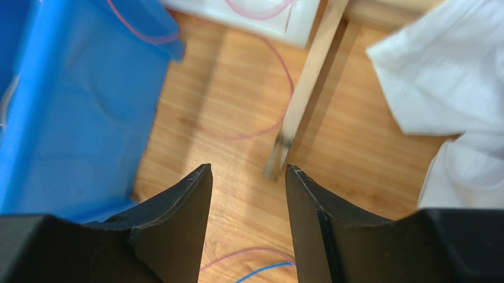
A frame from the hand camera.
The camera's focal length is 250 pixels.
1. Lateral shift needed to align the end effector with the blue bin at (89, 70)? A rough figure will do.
8 cm to the left
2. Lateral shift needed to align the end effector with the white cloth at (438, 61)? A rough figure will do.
12 cm to the right
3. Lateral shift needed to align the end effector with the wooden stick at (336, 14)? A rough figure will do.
6 cm to the right
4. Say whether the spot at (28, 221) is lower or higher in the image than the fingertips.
lower
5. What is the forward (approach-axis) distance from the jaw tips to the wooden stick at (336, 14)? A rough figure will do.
roughly 9 cm
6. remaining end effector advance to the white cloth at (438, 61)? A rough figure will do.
roughly 6 cm
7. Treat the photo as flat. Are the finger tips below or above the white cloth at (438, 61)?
below
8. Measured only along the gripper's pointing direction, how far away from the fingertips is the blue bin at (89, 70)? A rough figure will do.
roughly 3 cm
